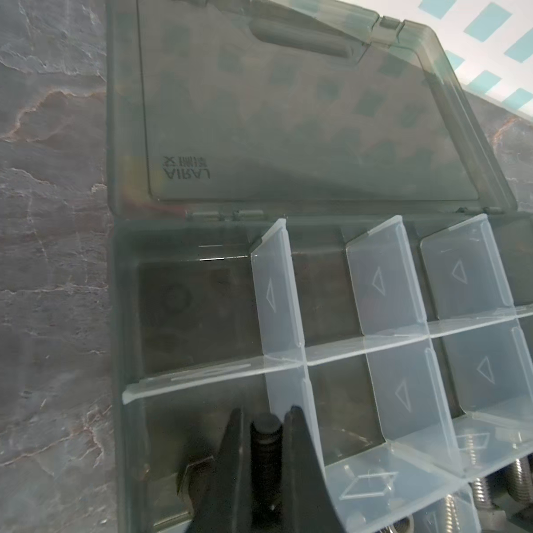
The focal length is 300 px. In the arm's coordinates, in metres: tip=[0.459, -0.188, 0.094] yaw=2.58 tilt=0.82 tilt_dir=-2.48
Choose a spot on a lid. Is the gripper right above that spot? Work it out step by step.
Lid: pixel (300, 108)
Where the gripper would land: (263, 429)
Gap right in the image ≈ 0.059 m
Gap up in the image ≈ 0.195 m
Image right, in the arm's axes = (cos(yaw), sin(yaw)) = (cos(2.58), sin(2.58)) = (-0.846, 0.533)
Image up, in the arm's axes = (-sin(yaw), cos(yaw)) = (-0.533, -0.846)
Move = gap right × image right + gap up × image up = 0.059 × (-0.846, 0.533) + 0.195 × (-0.533, -0.846) = (-0.154, -0.134) m
Target = tip + move = (0.459, -0.188) + (-0.154, -0.134) = (0.305, -0.322) m
Length of the move = √((-0.154)² + (-0.134)²) = 0.204 m
Lined up (within 0.02 m)? 0.204 ≥ 0.02, so no
